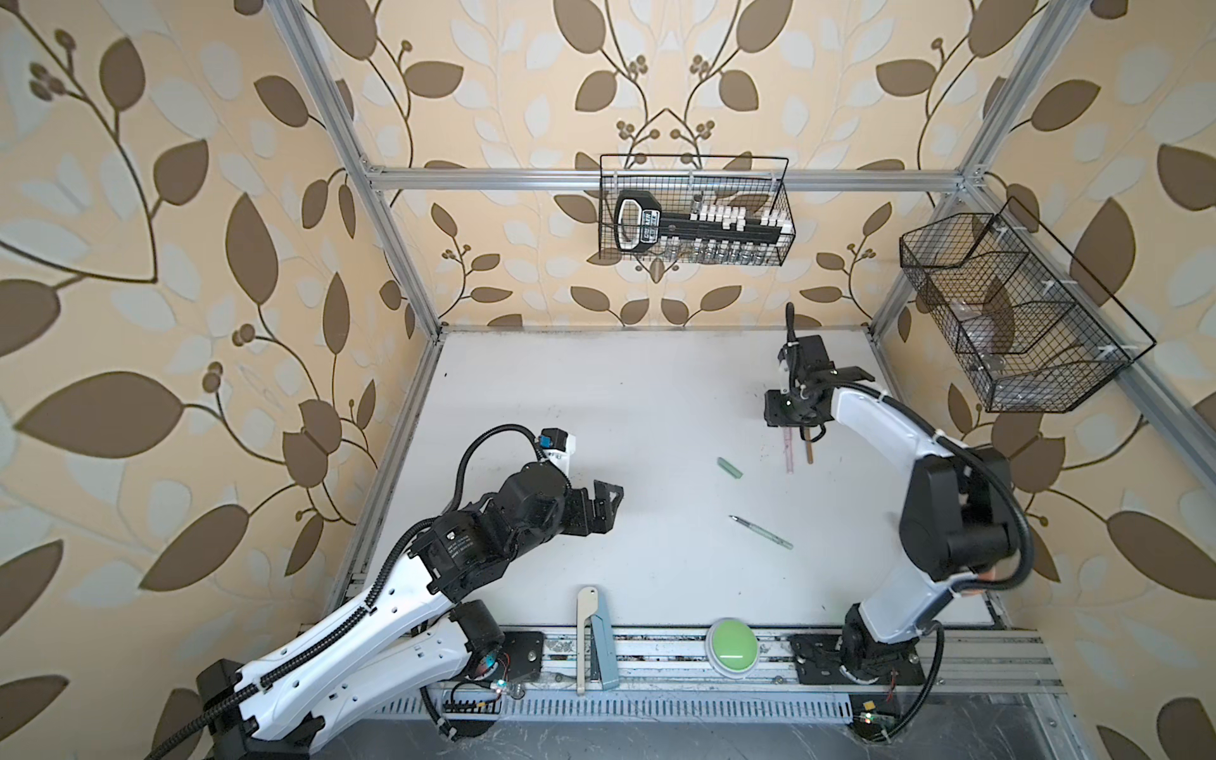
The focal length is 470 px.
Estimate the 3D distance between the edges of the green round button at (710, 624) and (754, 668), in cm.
8.7
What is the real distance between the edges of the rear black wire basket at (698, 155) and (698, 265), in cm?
22.8
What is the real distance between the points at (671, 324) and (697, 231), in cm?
42.4
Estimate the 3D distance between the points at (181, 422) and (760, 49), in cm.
99.8
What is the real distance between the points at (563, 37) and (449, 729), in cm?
109.4
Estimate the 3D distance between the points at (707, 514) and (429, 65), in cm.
95.1
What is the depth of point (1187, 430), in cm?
54.7
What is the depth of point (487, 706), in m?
0.738
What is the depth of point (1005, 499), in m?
0.438
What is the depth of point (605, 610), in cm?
80.2
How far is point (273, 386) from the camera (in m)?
0.725
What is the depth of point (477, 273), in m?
1.132
